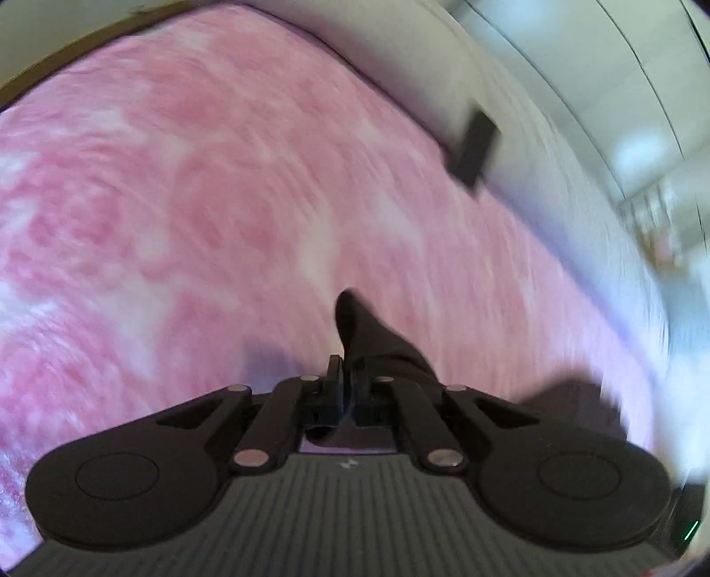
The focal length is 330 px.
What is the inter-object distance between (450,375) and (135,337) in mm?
285

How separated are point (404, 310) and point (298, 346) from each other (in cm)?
13.3

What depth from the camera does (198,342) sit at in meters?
0.184

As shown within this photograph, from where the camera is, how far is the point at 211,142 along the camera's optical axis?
255mm

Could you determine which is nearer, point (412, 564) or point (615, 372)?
point (412, 564)

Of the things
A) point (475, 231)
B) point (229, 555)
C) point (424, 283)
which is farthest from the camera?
point (475, 231)

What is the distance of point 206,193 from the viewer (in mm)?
233

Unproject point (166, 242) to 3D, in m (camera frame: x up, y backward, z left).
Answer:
(0.031, -0.197, 0.124)

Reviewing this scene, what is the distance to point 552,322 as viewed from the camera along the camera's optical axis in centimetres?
51.5

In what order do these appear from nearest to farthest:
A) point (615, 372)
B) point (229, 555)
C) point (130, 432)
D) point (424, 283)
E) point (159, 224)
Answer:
point (229, 555) → point (130, 432) → point (159, 224) → point (424, 283) → point (615, 372)

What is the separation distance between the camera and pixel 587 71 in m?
1.023

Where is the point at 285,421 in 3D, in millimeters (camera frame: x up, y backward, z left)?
(-33, -76, 16)

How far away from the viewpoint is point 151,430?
0.063 m

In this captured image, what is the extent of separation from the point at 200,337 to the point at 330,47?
0.501m

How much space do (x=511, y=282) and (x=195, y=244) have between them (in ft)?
1.472

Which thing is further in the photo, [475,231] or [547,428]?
[475,231]

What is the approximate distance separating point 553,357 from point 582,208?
1.264 feet

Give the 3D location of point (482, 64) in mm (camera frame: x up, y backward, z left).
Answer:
(458, -524, -268)

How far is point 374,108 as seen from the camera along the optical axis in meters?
0.440

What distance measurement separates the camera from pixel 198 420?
0.260ft

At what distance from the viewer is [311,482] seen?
54 millimetres

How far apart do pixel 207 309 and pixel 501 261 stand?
43.9 centimetres

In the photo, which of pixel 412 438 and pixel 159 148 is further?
pixel 159 148
